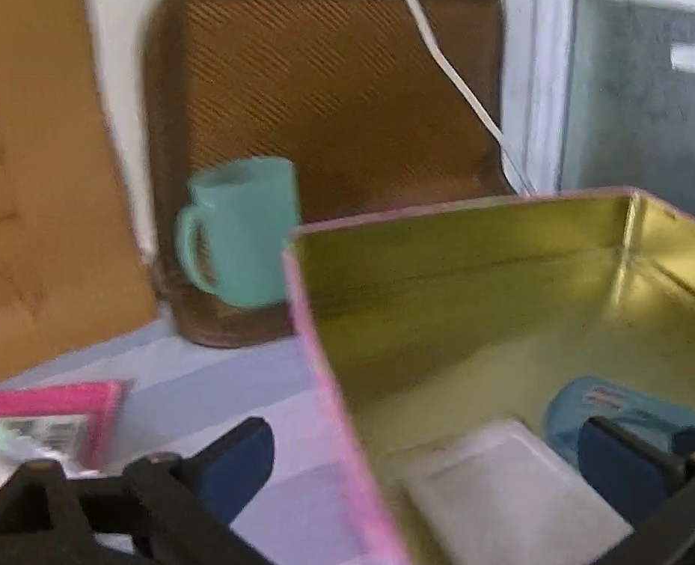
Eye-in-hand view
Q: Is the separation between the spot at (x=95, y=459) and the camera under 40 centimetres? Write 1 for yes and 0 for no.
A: 1
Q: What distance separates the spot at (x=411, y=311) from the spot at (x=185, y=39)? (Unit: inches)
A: 10.7
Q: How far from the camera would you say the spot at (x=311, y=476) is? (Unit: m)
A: 0.283
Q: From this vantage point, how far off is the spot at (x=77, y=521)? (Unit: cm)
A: 7.5
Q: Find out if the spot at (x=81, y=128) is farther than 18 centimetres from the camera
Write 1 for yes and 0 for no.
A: 1
